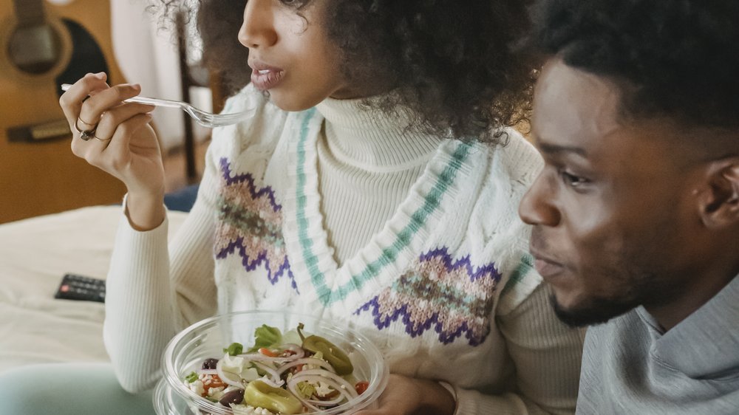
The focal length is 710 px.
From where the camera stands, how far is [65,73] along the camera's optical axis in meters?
2.33

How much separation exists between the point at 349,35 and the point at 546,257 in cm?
37

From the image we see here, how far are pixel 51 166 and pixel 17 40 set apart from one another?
408 millimetres

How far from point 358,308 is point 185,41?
536 mm

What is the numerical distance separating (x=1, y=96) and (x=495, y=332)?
6.32ft

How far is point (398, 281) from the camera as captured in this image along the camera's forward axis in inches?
35.1

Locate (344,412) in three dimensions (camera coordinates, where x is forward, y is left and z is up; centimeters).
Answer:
(71, 2, -20)

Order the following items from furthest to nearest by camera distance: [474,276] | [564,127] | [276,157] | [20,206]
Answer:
1. [20,206]
2. [276,157]
3. [474,276]
4. [564,127]

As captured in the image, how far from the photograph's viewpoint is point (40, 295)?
1363 millimetres

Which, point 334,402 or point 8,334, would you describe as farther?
point 8,334

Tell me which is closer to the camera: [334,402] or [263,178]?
[334,402]

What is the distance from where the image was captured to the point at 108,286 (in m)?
1.00

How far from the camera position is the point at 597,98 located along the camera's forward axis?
474mm

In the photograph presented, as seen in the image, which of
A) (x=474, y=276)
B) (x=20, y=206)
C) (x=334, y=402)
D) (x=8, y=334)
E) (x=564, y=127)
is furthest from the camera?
(x=20, y=206)

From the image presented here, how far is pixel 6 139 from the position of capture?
2242 mm

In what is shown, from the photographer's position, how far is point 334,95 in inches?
35.8

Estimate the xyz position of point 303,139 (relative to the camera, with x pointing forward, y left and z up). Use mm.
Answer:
(1022, 95, 98)

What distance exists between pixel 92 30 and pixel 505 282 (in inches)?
78.8

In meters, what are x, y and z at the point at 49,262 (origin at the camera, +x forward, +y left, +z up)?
(1.46, 0.66, -0.11)

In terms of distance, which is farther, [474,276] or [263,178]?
[263,178]

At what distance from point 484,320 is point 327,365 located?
0.67ft

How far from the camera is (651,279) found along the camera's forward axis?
51 centimetres

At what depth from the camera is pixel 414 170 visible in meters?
0.93
